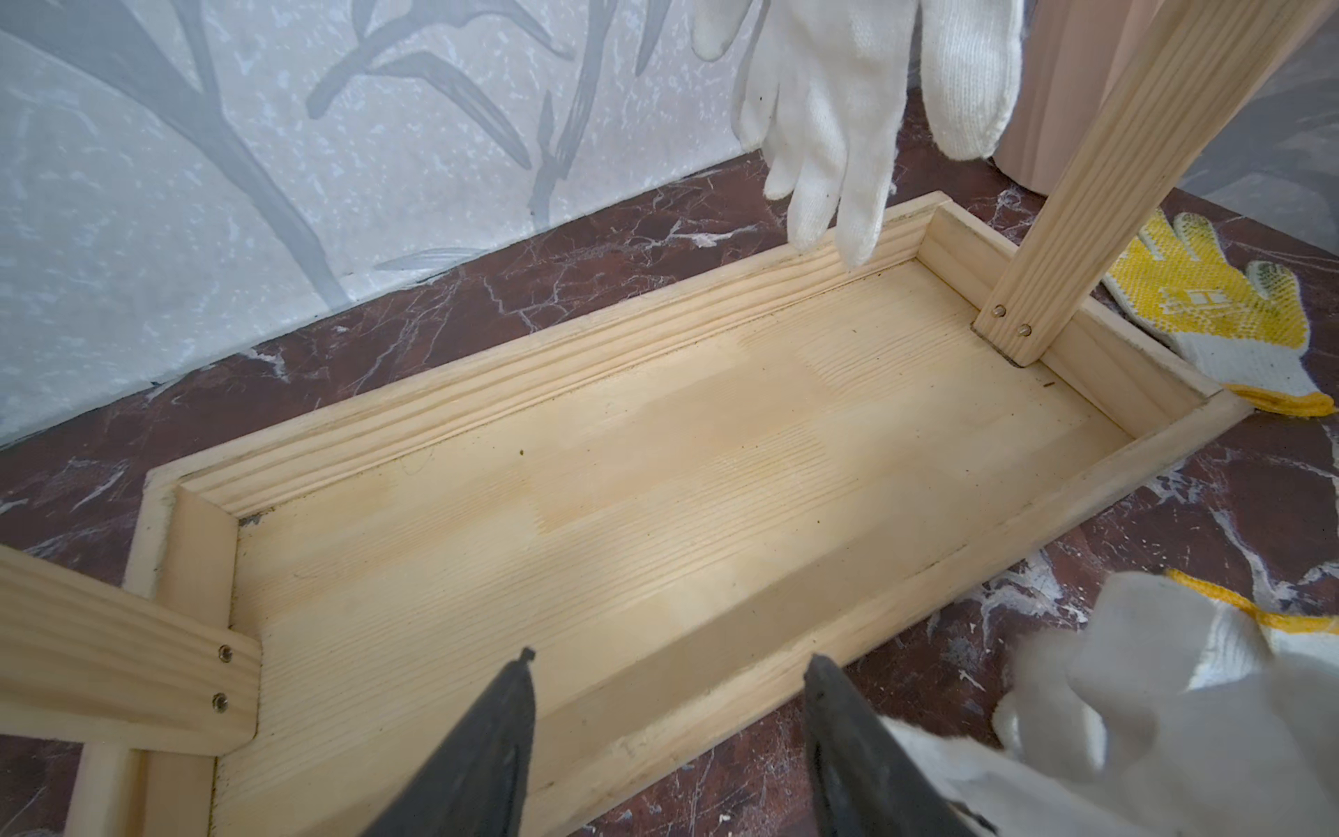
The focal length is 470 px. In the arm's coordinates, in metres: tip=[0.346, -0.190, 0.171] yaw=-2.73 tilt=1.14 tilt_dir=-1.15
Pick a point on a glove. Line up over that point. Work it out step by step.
Glove: pixel (834, 109)
Going straight down, the gripper lands at: (674, 744)
Error right in the image ≈ 0.067 m
Error up in the image ≈ 0.183 m
Image right, in the arm's axes = (cos(yaw), sin(yaw)) = (cos(-2.73), sin(-2.73)) = (-0.916, -0.400)
Image up, in the arm's axes = (-sin(yaw), cos(yaw)) = (0.400, -0.916)
Move = error right × image right + error up × image up = 0.067 × (-0.916, -0.400) + 0.183 × (0.400, -0.916) = (0.012, -0.194) m
Target = tip + move = (0.346, -0.190) + (0.012, -0.194) = (0.358, -0.384) m
Distance to move = √(0.012² + (-0.194)²) = 0.194 m
Lined up to begin with (within 0.02 m)? 0.194 ≥ 0.02, so no
